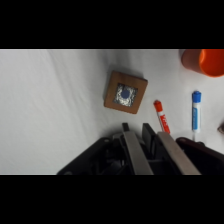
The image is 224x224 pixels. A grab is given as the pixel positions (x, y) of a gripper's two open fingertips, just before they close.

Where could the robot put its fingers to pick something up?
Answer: [[188, 114], [202, 111]]

